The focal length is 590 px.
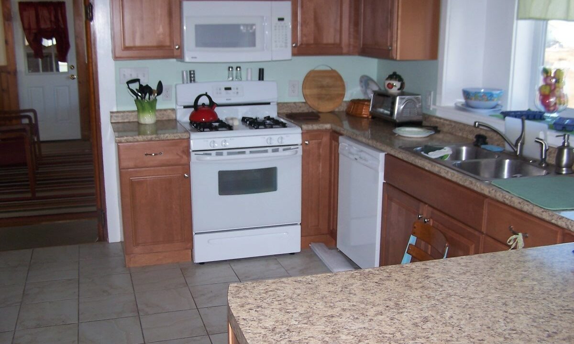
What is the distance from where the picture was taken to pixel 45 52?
26.6 feet

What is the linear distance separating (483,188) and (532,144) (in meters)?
0.61

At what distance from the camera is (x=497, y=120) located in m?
3.24

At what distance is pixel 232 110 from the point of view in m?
4.26

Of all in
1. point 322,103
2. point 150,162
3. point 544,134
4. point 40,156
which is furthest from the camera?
point 40,156

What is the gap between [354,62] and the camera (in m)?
4.59

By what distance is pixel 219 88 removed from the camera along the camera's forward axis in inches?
166

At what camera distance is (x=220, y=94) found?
166 inches

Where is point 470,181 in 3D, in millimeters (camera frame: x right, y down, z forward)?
(783, 40, 2527)

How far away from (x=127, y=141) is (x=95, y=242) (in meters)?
1.08

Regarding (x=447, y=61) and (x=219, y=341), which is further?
(x=447, y=61)

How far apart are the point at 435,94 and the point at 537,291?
2.62m

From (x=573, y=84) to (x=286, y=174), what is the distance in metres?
1.76

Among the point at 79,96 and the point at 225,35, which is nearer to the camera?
the point at 225,35

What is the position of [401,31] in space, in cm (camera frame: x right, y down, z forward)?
(71, -87, 368)

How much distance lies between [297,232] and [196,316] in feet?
3.52

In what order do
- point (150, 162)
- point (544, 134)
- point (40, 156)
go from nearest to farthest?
1. point (544, 134)
2. point (150, 162)
3. point (40, 156)

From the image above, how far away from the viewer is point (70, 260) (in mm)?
3965

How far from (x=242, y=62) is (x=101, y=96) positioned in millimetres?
1025

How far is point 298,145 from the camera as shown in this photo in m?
3.88

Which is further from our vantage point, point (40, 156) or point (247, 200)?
point (40, 156)

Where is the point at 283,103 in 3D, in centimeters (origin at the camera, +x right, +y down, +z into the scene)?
(-3, -51, 446)

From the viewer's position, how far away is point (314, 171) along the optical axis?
4.05 meters
